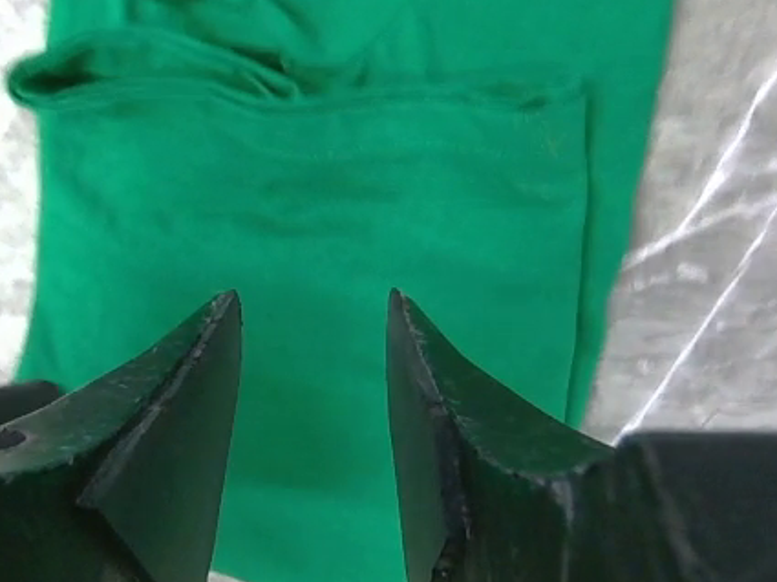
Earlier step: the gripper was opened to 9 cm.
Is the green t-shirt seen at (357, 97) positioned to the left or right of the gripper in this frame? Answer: right
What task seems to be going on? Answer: The robot seems to be folding or handling a piece of green fabric.
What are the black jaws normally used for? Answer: Gripping and holding things
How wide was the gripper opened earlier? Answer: The gripper was opened to 9 cm.
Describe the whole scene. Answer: A piece of green fabric, partly folded over itself, lies on a grey surface with white veins like marble. Two dark gripper fingers reach in from the bottom of the view, open above the fabric.
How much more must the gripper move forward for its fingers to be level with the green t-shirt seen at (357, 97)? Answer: 10.1 cm
